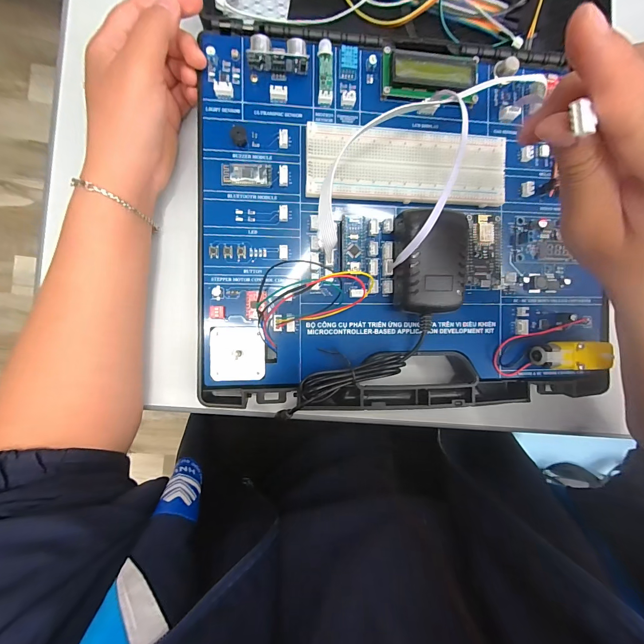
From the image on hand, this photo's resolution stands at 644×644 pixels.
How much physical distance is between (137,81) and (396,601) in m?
0.355

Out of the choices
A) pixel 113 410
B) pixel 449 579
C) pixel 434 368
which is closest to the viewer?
pixel 449 579

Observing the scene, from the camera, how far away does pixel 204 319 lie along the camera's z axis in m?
0.246

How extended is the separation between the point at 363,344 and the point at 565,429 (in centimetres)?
24.4

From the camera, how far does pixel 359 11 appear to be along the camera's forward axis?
0.268 meters

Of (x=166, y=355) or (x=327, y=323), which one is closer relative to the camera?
(x=327, y=323)

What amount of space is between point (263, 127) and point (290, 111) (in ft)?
0.083

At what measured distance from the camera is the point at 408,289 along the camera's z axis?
0.236 metres

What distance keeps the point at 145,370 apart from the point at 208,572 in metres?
0.160

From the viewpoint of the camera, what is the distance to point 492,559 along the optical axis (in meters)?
0.183

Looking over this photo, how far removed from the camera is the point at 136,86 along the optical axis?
0.200m

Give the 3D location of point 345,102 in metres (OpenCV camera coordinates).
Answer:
(0.019, -0.176, 0.253)

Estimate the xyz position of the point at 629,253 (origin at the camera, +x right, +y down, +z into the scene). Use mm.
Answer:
(144, -32, 148)

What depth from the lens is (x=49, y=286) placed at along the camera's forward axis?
0.717 ft

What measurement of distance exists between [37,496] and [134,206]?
0.196 meters

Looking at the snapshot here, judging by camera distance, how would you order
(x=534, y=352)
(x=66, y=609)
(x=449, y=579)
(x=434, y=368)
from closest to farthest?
(x=66, y=609)
(x=449, y=579)
(x=534, y=352)
(x=434, y=368)

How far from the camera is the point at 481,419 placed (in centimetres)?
31.4

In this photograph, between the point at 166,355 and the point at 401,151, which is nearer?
the point at 401,151

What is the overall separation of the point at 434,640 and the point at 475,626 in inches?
0.89

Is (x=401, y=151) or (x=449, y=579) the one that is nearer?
(x=449, y=579)

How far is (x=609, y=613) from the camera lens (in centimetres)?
13.7

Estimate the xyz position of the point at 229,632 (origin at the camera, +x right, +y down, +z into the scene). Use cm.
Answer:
(-4.7, 15.8, 16.1)

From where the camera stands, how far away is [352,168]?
247mm
